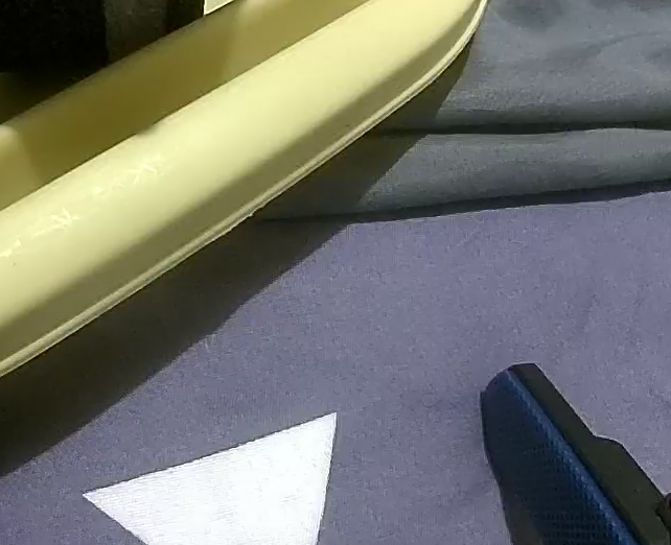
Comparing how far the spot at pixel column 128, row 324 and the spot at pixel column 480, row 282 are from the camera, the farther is the spot at pixel column 480, row 282.
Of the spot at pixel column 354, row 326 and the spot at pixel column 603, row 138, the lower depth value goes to the spot at pixel column 354, row 326.
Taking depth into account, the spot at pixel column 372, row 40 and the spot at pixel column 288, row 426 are 7 cm apart.
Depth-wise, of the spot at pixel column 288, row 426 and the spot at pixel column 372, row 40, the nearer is the spot at pixel column 372, row 40.
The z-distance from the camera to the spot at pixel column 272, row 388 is 12 cm.
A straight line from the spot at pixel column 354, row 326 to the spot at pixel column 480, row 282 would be 3 cm long.
